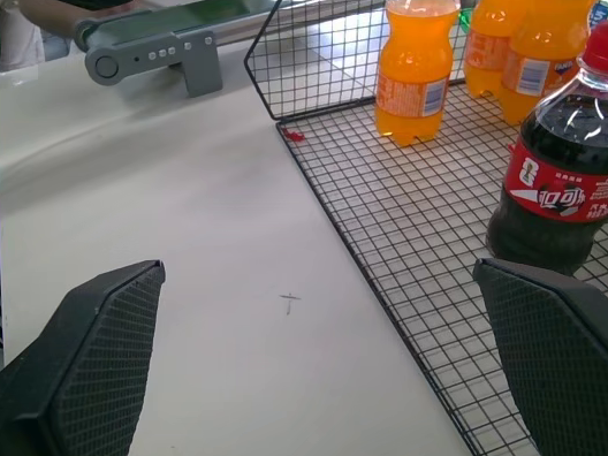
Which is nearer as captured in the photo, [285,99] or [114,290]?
[114,290]

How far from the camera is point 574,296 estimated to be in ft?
0.247

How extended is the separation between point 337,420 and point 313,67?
1.411ft

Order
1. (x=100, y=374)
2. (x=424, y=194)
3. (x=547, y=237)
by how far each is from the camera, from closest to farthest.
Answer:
(x=100, y=374) → (x=547, y=237) → (x=424, y=194)

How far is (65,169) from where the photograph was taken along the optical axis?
17.13 inches

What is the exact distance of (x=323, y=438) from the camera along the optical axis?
0.787 ft

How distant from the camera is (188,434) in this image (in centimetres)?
24.5

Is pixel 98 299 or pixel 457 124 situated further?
pixel 457 124

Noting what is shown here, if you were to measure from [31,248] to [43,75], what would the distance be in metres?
0.341

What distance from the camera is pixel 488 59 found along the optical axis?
457 mm

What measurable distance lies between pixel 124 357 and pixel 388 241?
0.938 ft

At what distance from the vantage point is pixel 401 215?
1.196 ft

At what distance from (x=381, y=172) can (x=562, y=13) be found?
0.195m

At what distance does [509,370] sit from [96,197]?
0.391 m

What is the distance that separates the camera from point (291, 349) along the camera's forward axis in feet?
0.923

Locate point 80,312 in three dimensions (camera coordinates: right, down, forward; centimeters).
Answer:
(-3.6, 1.4, 7.1)

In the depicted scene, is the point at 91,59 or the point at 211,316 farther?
the point at 91,59

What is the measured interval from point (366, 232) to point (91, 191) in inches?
9.91

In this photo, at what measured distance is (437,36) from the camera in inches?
14.65

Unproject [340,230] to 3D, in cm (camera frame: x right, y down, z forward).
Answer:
(2.8, 0.2, 35.3)

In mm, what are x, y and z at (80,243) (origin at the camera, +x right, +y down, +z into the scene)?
(-183, 13, 362)

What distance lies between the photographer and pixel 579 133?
245 millimetres

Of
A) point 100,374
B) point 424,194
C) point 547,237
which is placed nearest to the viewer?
point 100,374
